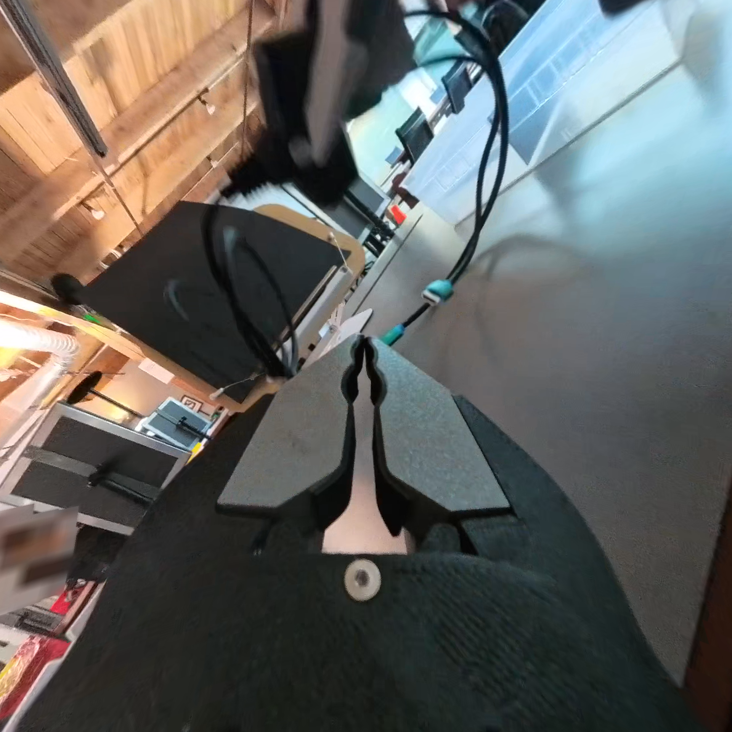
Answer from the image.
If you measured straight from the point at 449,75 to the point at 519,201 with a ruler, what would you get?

approx. 384.4 cm

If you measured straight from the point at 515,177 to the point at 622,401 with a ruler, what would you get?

approx. 36.5 cm

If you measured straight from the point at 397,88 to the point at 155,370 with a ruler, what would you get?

approx. 563.2 cm

